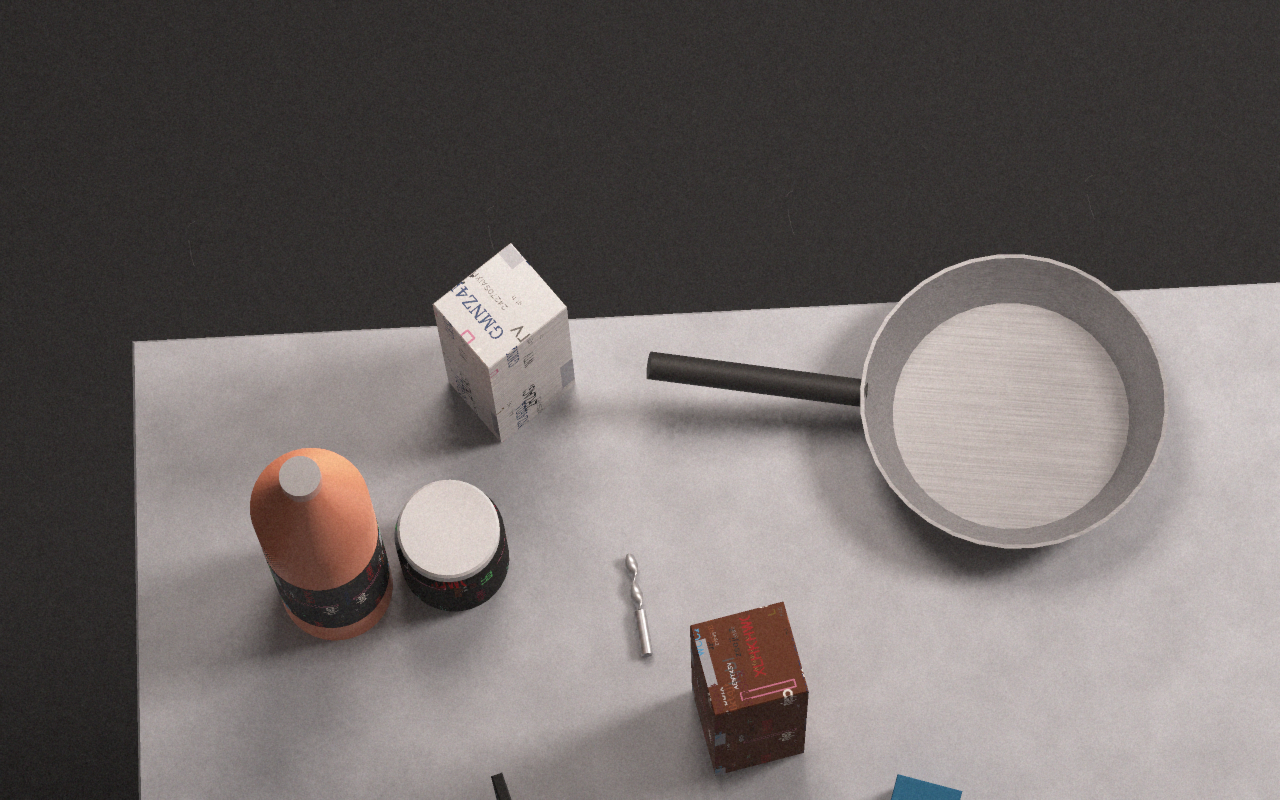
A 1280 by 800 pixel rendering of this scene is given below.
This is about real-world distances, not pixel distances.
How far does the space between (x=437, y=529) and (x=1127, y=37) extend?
4.129ft

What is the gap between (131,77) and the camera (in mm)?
4321

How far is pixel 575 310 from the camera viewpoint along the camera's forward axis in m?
4.241

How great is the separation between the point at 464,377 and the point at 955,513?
0.399 m

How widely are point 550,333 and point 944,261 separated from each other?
1.021m

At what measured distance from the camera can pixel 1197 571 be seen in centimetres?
340.6

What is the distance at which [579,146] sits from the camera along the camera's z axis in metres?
4.291

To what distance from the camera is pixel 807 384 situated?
133.93 inches

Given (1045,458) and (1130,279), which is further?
(1130,279)

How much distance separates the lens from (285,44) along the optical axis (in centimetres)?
432.8

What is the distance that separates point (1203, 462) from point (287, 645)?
0.731m

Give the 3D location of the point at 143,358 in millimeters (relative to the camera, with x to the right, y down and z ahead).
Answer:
(-395, -33, 3474)

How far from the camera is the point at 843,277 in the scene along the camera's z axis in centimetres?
424.6

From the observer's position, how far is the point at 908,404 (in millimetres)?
3446

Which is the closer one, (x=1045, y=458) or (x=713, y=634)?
(x=713, y=634)

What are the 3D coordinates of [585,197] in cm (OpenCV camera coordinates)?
(-5.3, -19.8, 427.5)

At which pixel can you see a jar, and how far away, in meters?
[452, 545], 3.323 meters
